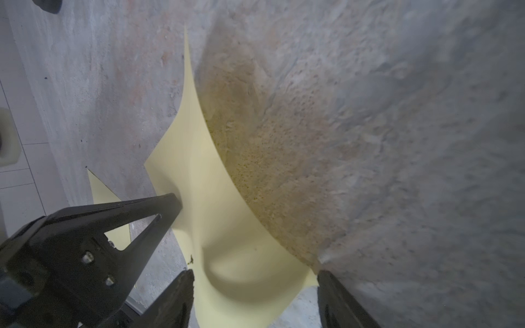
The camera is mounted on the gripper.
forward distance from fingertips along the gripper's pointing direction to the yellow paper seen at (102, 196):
186mm
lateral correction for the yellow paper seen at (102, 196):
left
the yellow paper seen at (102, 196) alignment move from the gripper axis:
left: 246mm, then down: 75mm
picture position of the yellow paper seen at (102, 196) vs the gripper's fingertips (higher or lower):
higher
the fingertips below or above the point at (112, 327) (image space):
above
